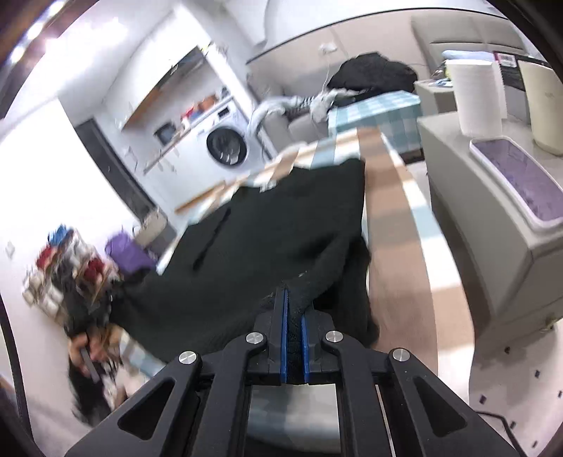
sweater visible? yep
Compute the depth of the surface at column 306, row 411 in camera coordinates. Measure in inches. 5.9
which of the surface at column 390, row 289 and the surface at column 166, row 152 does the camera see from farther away surface at column 166, row 152
